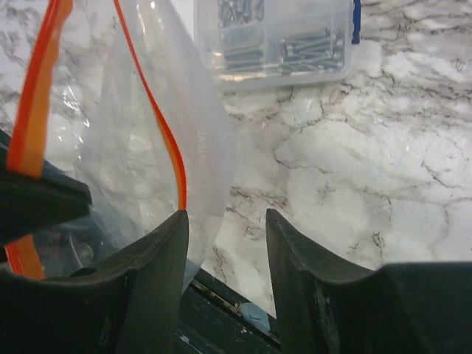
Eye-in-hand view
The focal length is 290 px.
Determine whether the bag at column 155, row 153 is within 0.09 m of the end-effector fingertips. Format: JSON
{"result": false}
